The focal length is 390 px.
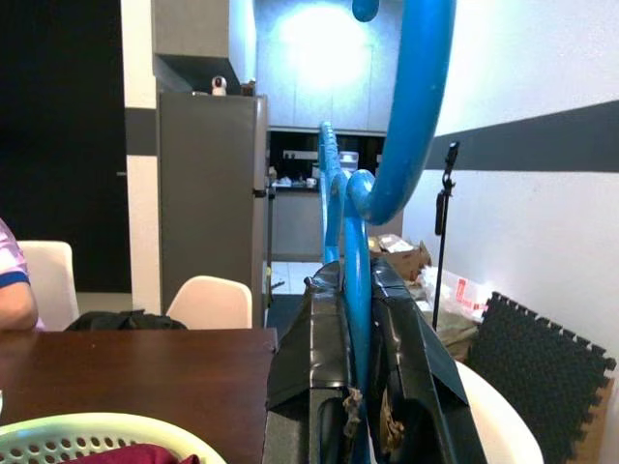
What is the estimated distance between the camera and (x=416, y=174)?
0.065 meters

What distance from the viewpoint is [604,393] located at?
1021 millimetres

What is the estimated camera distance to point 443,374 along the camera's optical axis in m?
0.066

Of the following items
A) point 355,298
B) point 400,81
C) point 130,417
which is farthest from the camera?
point 130,417

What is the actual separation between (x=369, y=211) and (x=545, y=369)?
133.0cm

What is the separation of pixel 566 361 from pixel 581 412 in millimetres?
130

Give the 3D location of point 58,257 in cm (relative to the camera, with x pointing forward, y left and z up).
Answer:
(110.6, 71.3, -9.0)

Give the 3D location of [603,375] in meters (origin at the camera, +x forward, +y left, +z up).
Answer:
(0.976, -0.734, -0.375)

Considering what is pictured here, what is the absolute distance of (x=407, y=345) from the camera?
0.068 m

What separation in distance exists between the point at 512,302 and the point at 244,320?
94.8 centimetres

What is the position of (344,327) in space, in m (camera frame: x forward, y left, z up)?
(0.074, -0.007, -0.019)

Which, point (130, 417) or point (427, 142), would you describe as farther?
point (130, 417)

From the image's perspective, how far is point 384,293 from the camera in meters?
0.080

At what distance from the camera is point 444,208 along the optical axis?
1.161m

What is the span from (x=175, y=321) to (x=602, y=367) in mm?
1058

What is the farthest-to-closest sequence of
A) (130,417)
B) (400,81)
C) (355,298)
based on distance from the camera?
(130,417) > (355,298) > (400,81)

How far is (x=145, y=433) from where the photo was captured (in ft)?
0.991

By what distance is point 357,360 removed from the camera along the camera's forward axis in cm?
7.8

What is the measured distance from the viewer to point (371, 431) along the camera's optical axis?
0.073 metres

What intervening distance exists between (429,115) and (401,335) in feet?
0.125

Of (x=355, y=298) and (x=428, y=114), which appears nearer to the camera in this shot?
(x=428, y=114)

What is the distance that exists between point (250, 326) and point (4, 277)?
0.492 m
